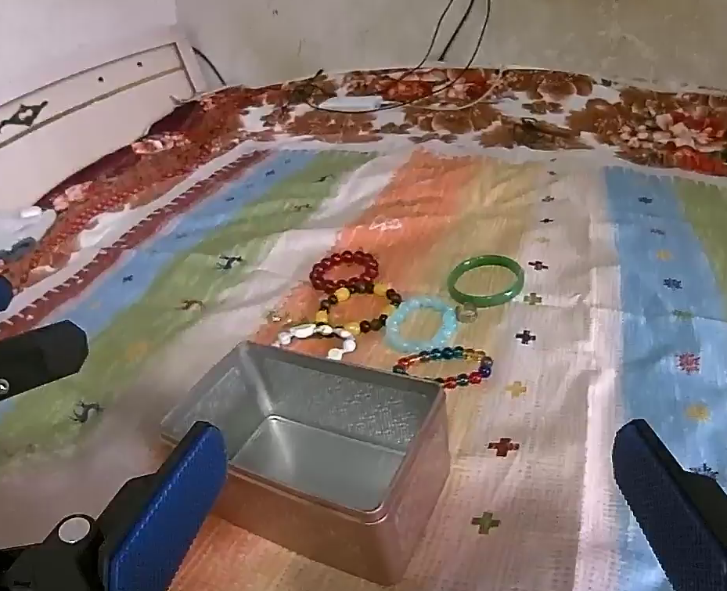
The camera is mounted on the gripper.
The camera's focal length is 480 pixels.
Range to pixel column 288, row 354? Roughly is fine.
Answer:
12 inches
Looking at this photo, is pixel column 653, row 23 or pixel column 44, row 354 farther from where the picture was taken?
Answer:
pixel column 653, row 23
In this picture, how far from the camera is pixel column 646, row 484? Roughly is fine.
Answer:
3 inches
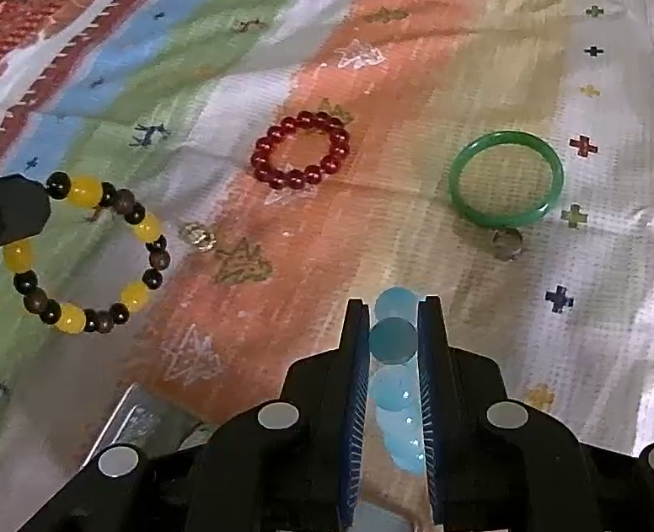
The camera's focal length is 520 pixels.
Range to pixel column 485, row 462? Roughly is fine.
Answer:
3 inches
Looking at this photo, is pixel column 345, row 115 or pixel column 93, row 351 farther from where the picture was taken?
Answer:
pixel column 345, row 115
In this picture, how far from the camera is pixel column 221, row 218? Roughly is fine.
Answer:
14 inches
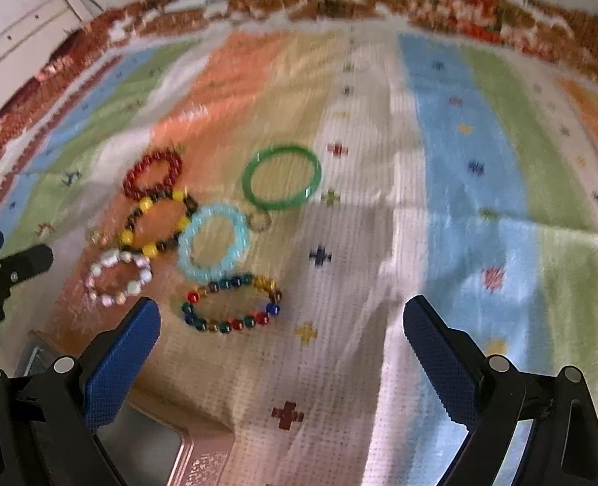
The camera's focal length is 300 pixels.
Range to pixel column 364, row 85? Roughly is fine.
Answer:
13 inches
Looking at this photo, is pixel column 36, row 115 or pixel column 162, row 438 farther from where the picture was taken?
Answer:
pixel column 36, row 115
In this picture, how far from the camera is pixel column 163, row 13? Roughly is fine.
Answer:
24 inches
